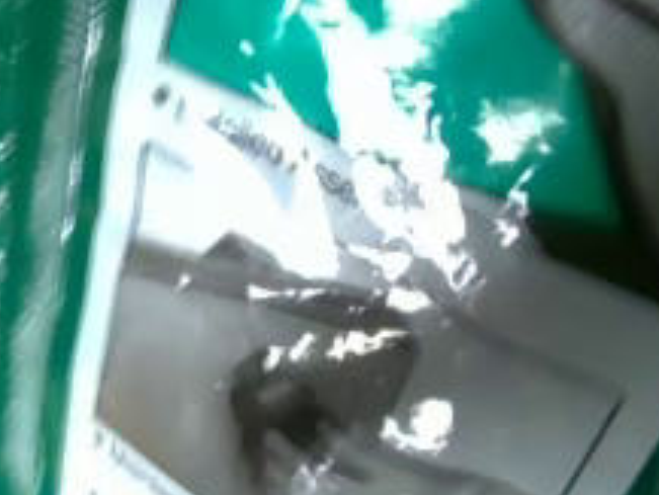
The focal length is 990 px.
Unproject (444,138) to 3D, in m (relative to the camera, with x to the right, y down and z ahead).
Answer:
(0.011, -0.010, 0.092)

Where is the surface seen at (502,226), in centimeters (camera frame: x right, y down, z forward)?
(1.6, -0.2, 9.2)

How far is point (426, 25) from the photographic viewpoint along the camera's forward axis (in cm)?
9.0

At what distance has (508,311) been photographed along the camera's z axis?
94 mm

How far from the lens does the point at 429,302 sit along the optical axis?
0.098m

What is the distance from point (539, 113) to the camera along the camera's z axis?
0.087 m

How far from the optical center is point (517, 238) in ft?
0.301

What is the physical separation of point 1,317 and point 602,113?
8.8 centimetres

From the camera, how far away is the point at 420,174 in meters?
0.095

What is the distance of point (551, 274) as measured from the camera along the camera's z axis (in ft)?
0.299

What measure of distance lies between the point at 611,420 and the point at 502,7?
39mm

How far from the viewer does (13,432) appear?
0.143 m

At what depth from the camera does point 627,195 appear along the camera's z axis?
0.086 m

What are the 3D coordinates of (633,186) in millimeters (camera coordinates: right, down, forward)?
(26, -5, 85)
